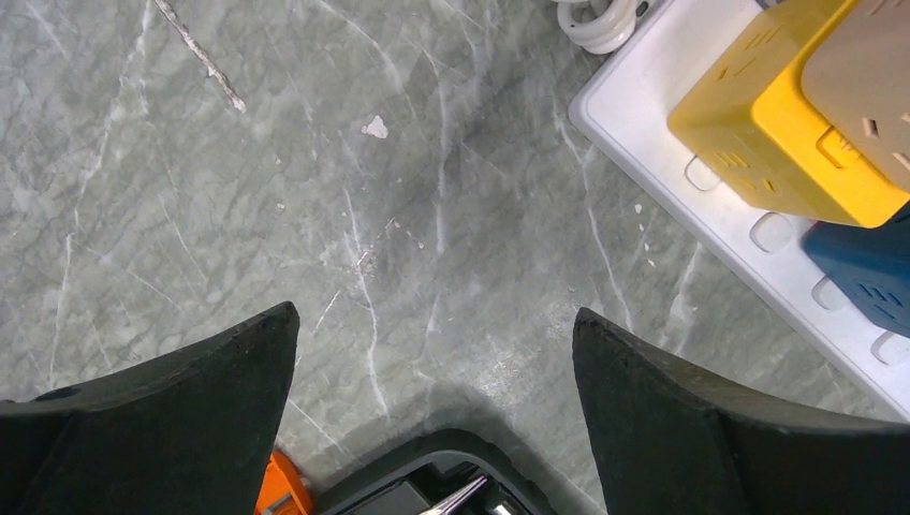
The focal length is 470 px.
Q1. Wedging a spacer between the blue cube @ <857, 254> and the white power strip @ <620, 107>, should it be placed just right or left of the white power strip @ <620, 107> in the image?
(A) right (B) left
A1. (A)

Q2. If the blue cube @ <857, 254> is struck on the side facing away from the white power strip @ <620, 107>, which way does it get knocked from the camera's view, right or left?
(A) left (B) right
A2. (A)

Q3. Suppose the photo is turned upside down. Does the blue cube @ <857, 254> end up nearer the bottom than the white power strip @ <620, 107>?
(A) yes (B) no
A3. (B)

